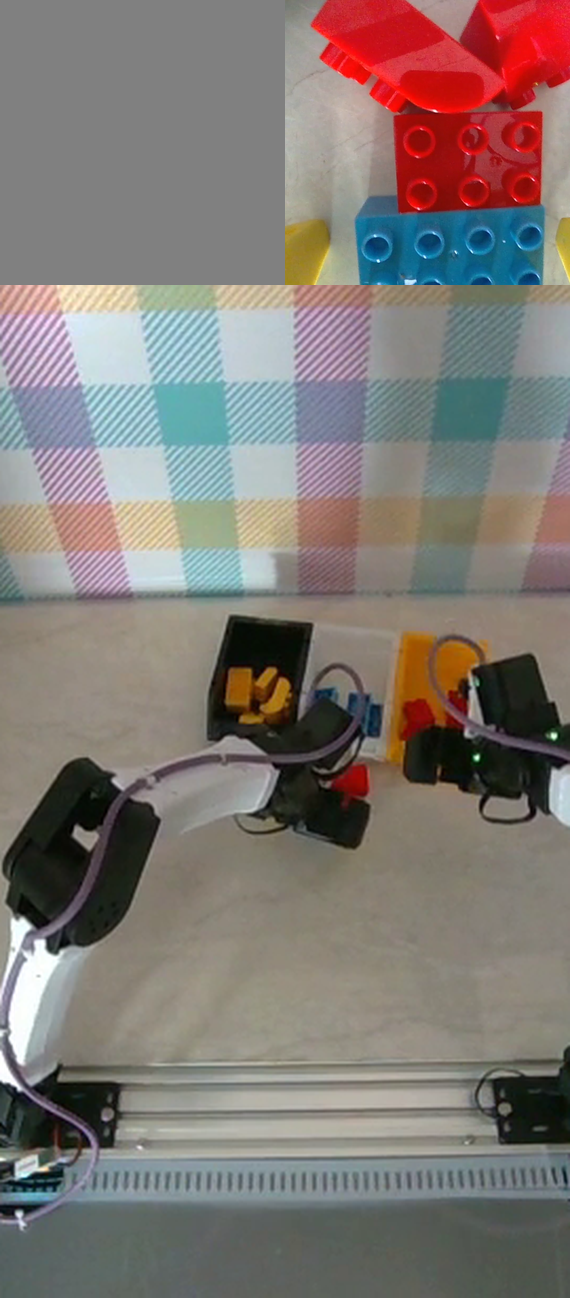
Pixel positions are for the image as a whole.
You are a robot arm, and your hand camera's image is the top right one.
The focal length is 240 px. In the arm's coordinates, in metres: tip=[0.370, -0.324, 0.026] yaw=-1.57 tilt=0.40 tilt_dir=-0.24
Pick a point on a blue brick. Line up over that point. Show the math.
Blue brick: at (449, 237)
Spot straight below the gripper: (442, 230)
Error right in the picture ≈ 0.001 m
Error up in the picture ≈ 0.005 m (measured parallel to the ground, though from here the point appears below the landing spot)
Picture right, in the arm's axes = (cos(yaw), sin(yaw)) = (cos(-1.57), sin(-1.57)) = (0.001, -1.000)
Picture up, in the arm's axes = (-sin(yaw), cos(yaw)) = (1.000, 0.001)
Move = error right * picture right + error up * picture up = 0.001 * (0.001, -1.000) + 0.005 * (1.000, 0.001) = (0.005, -0.001) m
New position = tip + move = (0.370, -0.324) + (0.005, -0.001) = (0.375, -0.325) m
Distance to move = sqrt(0.005^2 + (-0.001)^2) = 0.005 m
Lined up already (within 0.02 m)? 0.005 < 0.02, so yes
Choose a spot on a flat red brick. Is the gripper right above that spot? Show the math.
Flat red brick: at (471, 162)
Spot straight below the gripper: (442, 230)
Error right in the picture ≈ 0.007 m
Error up in the picture ≈ 0.030 m
Picture right, in the arm's axes = (cos(yaw), sin(yaw)) = (cos(-1.57), sin(-1.57)) = (0.001, -1.000)
Picture up, in the arm's axes = (-sin(yaw), cos(yaw)) = (1.000, 0.001)
Move = error right * picture right + error up * picture up = 0.007 * (0.001, -1.000) + 0.030 * (1.000, 0.001) = (0.030, -0.007) m
New position = tip + move = (0.370, -0.324) + (0.030, -0.007) = (0.400, -0.331) m
Distance to move = sqrt(0.030^2 + (-0.007)^2) = 0.031 m
Lined up (within 0.02 m)? 0.031 >= 0.02, so no
